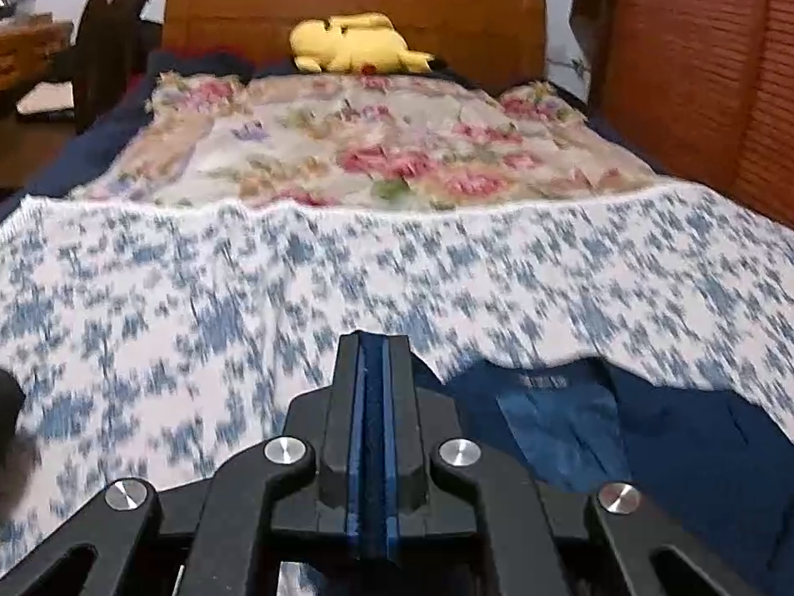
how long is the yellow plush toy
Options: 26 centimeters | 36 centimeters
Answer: 36 centimeters
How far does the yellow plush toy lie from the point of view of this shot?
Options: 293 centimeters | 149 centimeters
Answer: 149 centimeters
